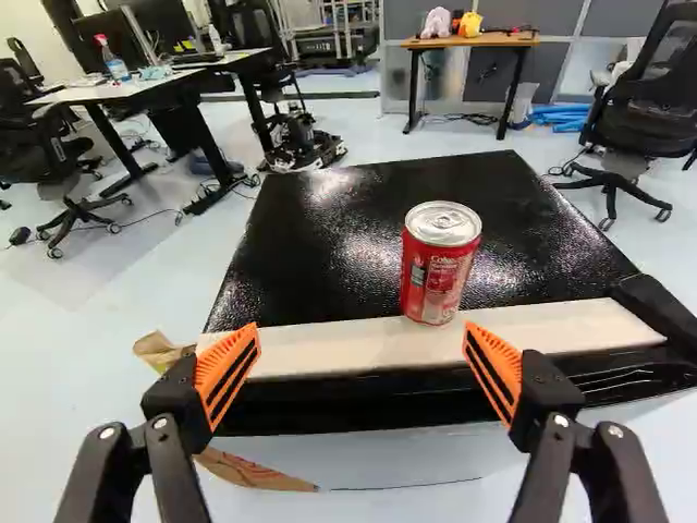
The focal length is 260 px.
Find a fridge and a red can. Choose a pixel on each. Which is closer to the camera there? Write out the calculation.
Fridge: at (328, 251), depth ≈ 33.9 cm
Red can: at (438, 267), depth ≈ 19.2 cm
Depths: 19.2 < 33.9
Answer: red can
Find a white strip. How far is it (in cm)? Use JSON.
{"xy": [328, 347], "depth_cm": 24.4}
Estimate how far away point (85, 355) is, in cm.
119.4
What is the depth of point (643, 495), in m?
0.077
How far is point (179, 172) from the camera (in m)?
2.508
